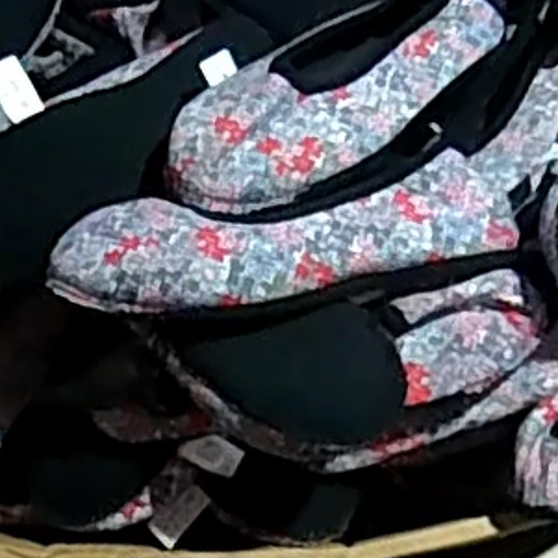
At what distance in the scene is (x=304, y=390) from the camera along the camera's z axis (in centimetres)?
57.1

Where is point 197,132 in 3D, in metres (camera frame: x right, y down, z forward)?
(-0.045, -0.081, 0.604)

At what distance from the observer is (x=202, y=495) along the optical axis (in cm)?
65.2

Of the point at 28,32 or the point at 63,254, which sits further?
the point at 28,32

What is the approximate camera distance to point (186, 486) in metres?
0.652

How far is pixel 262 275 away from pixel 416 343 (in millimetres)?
106

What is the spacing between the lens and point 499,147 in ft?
2.285

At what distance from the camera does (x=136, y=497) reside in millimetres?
639

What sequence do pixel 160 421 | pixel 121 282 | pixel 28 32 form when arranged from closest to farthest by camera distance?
pixel 121 282 → pixel 160 421 → pixel 28 32

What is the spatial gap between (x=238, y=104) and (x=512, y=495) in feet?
0.874

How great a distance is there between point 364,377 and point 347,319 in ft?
0.121

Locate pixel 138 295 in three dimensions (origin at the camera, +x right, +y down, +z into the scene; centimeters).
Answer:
(-7.1, 0.8, 55.5)

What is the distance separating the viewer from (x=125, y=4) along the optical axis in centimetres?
78.3

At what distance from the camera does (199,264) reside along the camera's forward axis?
55.8 centimetres

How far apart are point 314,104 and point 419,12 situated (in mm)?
101

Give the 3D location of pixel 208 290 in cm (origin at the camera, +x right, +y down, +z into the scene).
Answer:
(-3.6, 0.5, 55.6)

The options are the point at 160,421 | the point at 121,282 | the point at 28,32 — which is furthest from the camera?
the point at 28,32

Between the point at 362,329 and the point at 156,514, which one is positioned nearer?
the point at 362,329

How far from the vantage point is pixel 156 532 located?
0.650 meters

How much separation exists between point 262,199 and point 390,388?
12.3 cm

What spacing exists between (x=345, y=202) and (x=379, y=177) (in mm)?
29

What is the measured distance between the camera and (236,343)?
59.2cm
